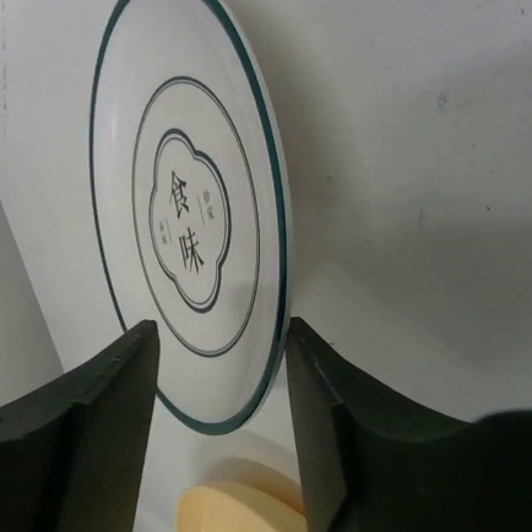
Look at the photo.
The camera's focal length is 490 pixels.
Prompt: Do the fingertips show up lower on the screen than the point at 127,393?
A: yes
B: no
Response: B

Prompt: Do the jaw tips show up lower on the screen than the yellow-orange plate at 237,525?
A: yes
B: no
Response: B

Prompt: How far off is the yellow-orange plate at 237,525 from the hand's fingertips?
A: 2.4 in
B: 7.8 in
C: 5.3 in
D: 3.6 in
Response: B

